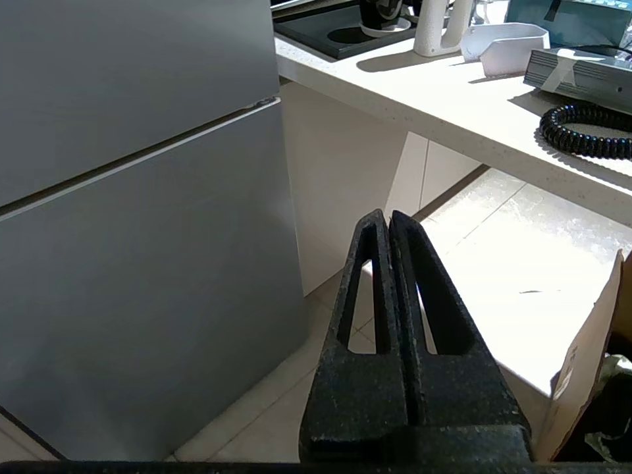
[INFO] the floor seen at (507, 263) camera depth: 46.6 inches.
[INFO] farther item, the surface at (407, 43) vs the surface at (188, 374): The surface at (188, 374).
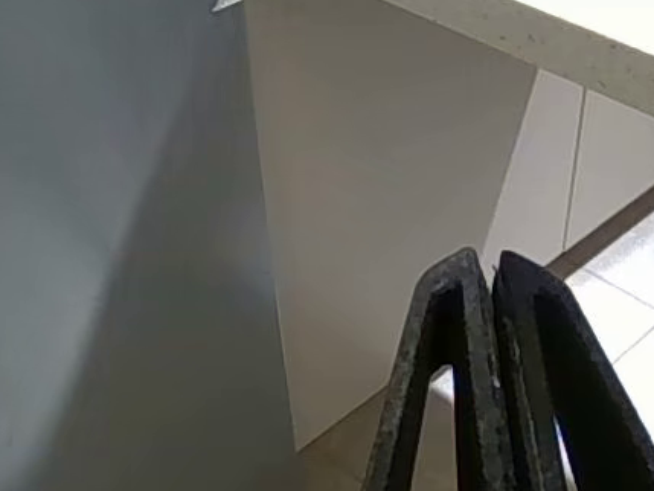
[INFO] the surface at (319, 295) camera depth: 40.1 inches.
[INFO] farther item, the surface at (9, 353) vs the surface at (523, 115): The surface at (523, 115).
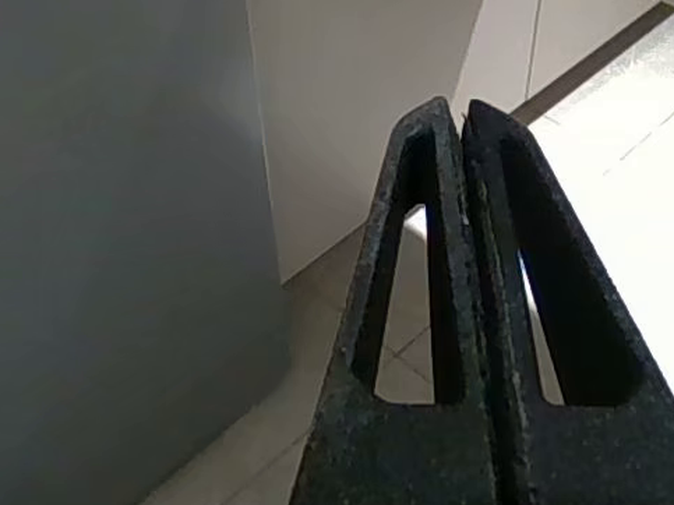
[INFO] the surface at (117, 417) camera depth: 35.6 inches.
[INFO] farther item, the surface at (332, 84) vs the surface at (631, 105): The surface at (631, 105).
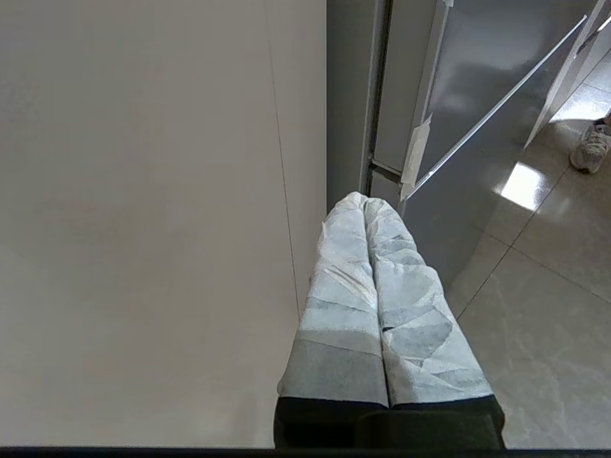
[INFO] the surface at (386, 189) camera depth: 21.4 inches.
[INFO] farther item, the surface at (422, 70) vs the surface at (313, 223): The surface at (313, 223).
